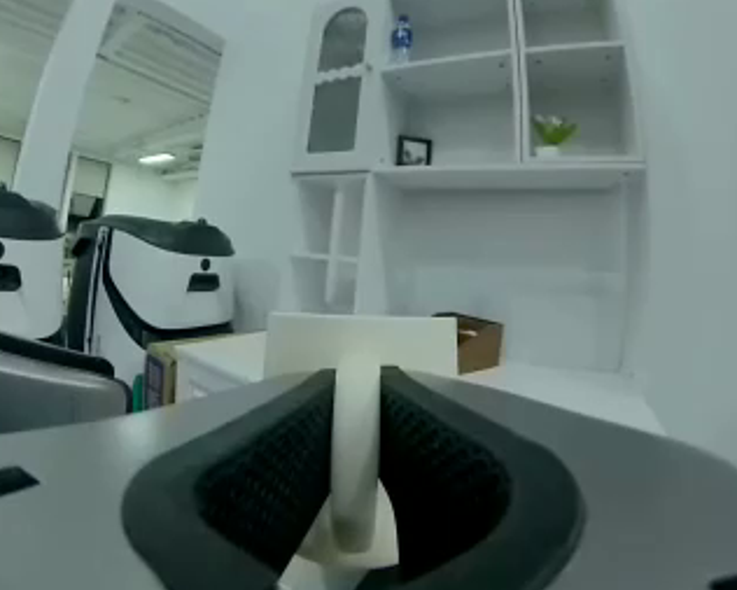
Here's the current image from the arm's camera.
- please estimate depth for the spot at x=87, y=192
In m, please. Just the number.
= 5.279
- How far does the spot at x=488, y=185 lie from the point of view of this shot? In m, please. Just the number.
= 0.988
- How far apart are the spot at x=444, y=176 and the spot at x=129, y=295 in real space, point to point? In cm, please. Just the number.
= 115.4
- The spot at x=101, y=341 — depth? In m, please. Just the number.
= 1.166
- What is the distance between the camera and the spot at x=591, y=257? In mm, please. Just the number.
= 928
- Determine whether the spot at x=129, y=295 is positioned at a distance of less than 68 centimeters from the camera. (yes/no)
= no
